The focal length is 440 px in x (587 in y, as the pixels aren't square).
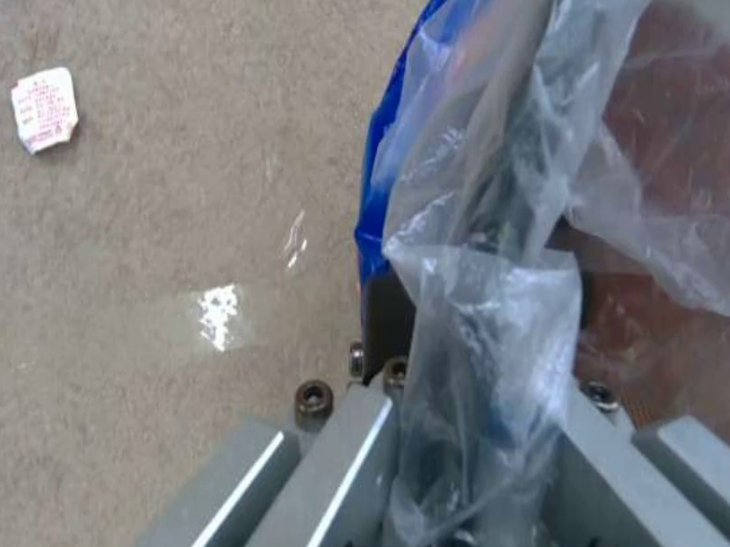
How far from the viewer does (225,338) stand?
388 millimetres

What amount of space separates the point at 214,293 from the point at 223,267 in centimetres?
1.9

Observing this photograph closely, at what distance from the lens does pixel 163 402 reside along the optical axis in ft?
1.256

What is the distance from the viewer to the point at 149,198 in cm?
38.1

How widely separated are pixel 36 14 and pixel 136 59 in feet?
0.273

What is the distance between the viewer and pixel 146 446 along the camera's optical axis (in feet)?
1.252

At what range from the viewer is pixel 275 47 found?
0.391 meters

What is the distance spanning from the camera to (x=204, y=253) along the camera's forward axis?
38.5cm

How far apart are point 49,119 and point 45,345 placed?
0.141 meters

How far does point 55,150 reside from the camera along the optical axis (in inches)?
14.71

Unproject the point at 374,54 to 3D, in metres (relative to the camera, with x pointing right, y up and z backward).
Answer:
(0.010, 0.152, -0.400)

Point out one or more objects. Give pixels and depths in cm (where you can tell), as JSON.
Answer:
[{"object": "bin", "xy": [698, 210]}, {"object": "paper scrap", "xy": [44, 109], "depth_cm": 36.6}]

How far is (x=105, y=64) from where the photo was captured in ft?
1.237

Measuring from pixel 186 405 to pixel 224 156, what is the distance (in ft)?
0.545

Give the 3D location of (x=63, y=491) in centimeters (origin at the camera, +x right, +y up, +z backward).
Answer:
(-25.2, -13.7, -37.5)
